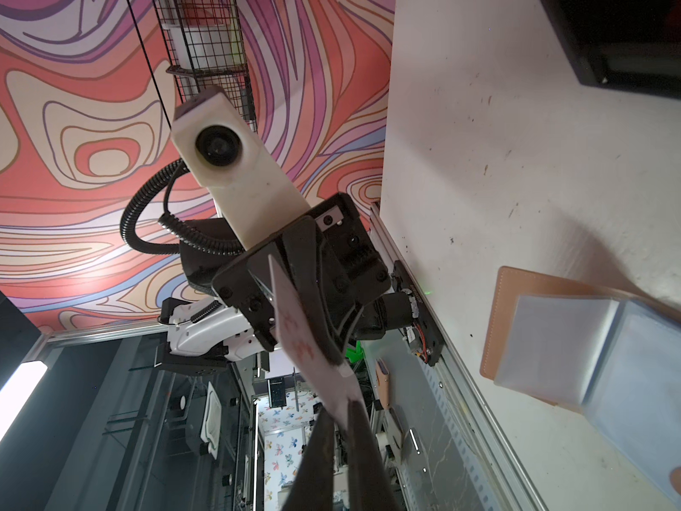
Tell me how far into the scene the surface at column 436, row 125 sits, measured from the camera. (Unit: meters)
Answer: 0.400 m
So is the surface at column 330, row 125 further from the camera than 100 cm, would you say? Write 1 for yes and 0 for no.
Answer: 0
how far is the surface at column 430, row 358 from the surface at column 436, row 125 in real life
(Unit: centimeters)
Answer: 34.0 cm
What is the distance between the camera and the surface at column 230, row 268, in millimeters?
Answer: 175 mm
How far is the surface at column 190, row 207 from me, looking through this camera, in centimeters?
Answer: 67.4 cm
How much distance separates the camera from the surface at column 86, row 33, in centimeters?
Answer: 46.5 cm
